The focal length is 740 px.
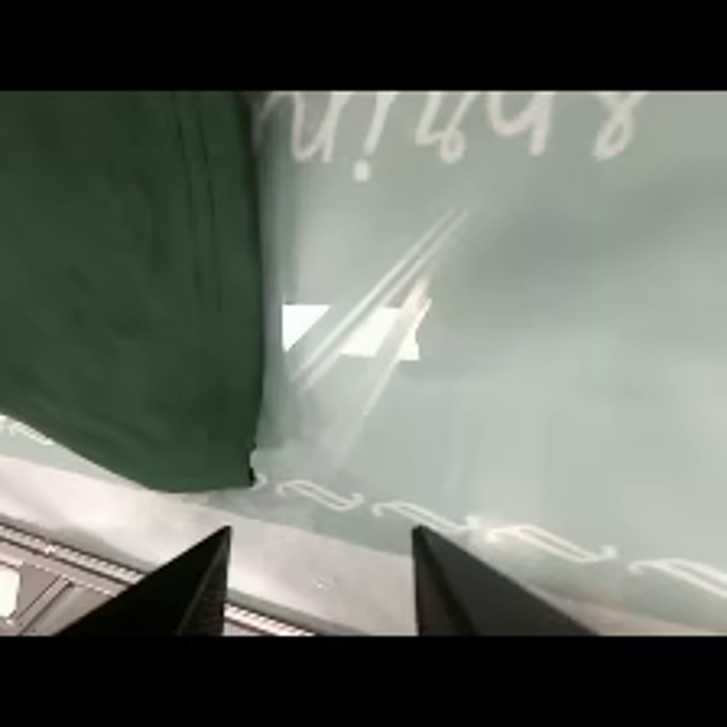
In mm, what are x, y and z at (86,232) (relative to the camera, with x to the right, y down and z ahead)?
(-70, -53, 228)

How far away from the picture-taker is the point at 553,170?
0.473 feet

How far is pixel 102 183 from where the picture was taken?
210mm

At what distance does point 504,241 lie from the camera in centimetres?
16.1

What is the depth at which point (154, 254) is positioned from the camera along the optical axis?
221 millimetres

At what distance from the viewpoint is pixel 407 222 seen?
0.170 metres

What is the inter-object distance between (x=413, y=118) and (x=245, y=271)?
0.235 ft

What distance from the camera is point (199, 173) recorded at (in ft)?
0.625

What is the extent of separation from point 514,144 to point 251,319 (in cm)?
10.0

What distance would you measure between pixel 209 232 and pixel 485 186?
81 millimetres

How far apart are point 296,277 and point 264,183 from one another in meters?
0.027

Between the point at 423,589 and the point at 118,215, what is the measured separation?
0.135m

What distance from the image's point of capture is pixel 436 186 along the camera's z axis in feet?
0.524

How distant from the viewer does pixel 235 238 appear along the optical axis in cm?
20.0

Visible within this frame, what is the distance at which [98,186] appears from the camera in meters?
0.211

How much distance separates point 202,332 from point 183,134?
0.227 ft

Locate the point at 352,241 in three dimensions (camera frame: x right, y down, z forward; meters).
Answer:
(0.009, -0.040, 0.181)

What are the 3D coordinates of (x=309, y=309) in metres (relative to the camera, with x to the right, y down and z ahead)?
(-0.002, -0.026, 0.205)
